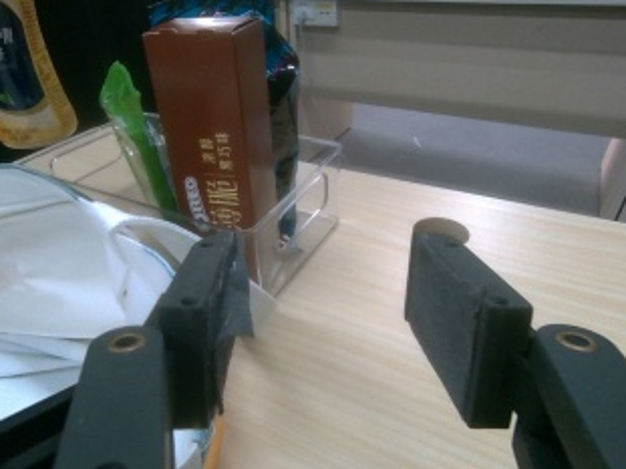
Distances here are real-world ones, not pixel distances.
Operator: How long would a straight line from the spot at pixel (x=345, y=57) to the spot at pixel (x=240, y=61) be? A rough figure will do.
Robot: Close to 148 cm.
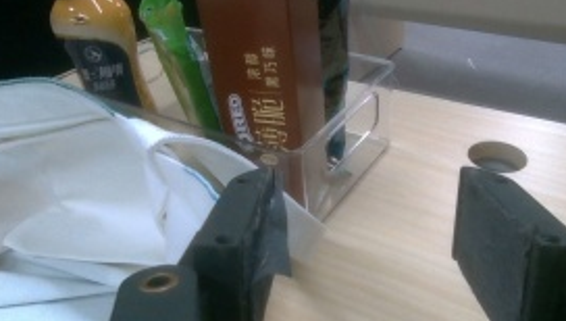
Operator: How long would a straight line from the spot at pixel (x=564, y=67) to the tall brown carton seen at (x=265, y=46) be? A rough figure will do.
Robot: Close to 214 cm.
